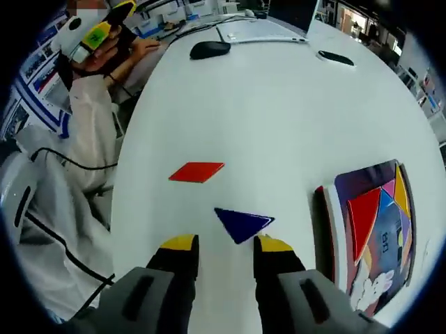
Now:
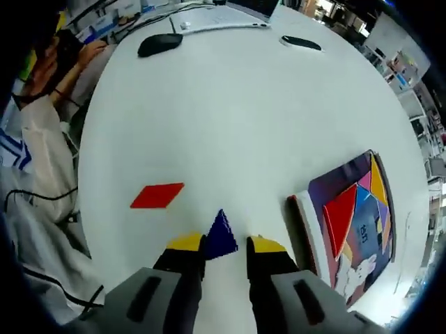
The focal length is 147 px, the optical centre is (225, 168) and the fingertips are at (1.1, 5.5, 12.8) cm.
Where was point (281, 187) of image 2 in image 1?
[310, 179]
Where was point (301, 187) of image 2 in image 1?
[329, 180]
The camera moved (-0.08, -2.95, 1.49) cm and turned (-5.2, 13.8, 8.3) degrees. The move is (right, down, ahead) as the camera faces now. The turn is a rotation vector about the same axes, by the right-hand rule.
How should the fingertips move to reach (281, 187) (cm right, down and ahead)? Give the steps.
Match in image 1: (310, 179)
Lens distortion: large, but it mostly cancels out here
With the camera's turn undone = (310, 179) rotated by (5.2, -13.8, -8.3) degrees = (268, 156)
Parallax in y = 156 - 187 = -31 px
Pixels from centre = 156 - 168 = -12 px
Depth = (focal length * move down - pixels from centre * move ahead) / parallax = (147 * (-2.95) - (-12) * 1.49) / (-31) = (-433.65 - (-17.88)) / (-31) = -415.77 / (-31) = 13.4 cm
Right of the camera: about 5.4 cm
Down from the camera: about 1.9 cm
Offset = (right, down, depth) - fingertips = (5.4, 1.9, 13.4) - (1.1, 5.5, 12.8) = (4.3, -3.6, 0.6) cm
Is that point where the fingertips would close? no
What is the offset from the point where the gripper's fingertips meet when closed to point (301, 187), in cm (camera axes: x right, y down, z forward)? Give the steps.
Match in image 1: (329, 180)
Lens distortion: large, but it mostly cancels out here
With the camera's turn undone = (329, 180) rotated by (5.2, -13.8, -8.3) degrees = (283, 155)
Parallax in y = 155 - 187 = -32 px
Pixels from centre = 155 - 168 = -13 px
Depth = (focal length * move down - pixels from centre * move ahead) / parallax = (147 * (-2.95) - (-13) * 1.49) / (-32) = (-433.65 - (-19.37)) / (-32) = -414.28 / (-32) = 12.9 cm
Right of the camera: about 7.3 cm
Down from the camera: about 1.9 cm
Offset = (right, down, depth) - fingertips = (7.3, 1.9, 12.9) - (1.1, 5.5, 12.8) = (6.2, -3.6, 0.1) cm
Is that point where the fingertips would close? no
